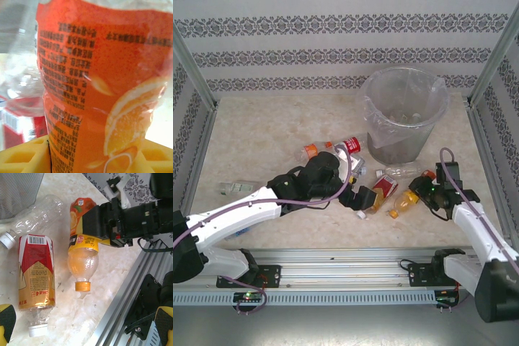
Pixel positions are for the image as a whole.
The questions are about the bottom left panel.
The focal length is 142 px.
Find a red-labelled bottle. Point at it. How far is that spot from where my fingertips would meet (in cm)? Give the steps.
Where the fingertips would meet: pixel (85, 312), depth ≈ 9.4 cm
Red-labelled bottle: pixel (36, 277), depth ≈ 24.3 cm
Ahead = object depth − fingertip depth = 24.3 − 9.4 = 14.9 cm
Right of the fingertips ≈ -8.3 cm
Down from the fingertips ≈ -0.6 cm
Straight-line distance = √(ahead² + right² + down²) = √(14.9² + (-8.3)² + (-0.6)²) = 17.1 cm
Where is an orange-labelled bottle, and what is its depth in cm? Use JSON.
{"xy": [83, 259], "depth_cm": 26.8}
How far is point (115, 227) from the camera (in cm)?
24.1
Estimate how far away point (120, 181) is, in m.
0.264
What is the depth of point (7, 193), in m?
0.255
